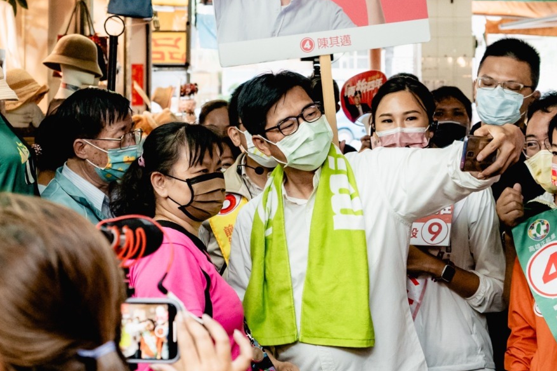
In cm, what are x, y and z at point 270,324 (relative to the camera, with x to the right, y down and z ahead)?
(-2, 41, 233)

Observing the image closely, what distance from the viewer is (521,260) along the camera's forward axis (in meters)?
2.42

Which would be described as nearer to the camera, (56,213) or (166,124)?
(56,213)

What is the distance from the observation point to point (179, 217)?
2318 mm

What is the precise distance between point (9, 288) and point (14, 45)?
21.3ft

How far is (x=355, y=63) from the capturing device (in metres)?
24.8

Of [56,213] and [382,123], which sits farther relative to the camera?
[382,123]

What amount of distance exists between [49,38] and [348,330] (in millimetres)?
6320

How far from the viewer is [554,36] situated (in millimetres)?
15040

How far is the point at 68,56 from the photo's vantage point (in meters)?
5.19

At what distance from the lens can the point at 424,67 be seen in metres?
13.3

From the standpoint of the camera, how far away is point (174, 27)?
13751mm

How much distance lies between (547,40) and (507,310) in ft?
57.1

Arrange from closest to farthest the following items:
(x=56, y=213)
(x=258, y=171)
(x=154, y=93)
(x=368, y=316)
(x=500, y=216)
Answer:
1. (x=56, y=213)
2. (x=368, y=316)
3. (x=500, y=216)
4. (x=258, y=171)
5. (x=154, y=93)

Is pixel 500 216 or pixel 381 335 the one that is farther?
pixel 500 216

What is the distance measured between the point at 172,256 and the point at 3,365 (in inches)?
25.8

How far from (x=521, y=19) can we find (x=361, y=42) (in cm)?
1253

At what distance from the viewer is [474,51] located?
1326 cm

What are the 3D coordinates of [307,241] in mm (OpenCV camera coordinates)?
(87, 165, 2353)

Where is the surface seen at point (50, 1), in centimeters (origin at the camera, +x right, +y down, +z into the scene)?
(-219, -177, 771)

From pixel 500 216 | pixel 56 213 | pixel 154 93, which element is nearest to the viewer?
pixel 56 213

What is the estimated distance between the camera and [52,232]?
3.48 ft

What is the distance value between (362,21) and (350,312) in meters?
1.16
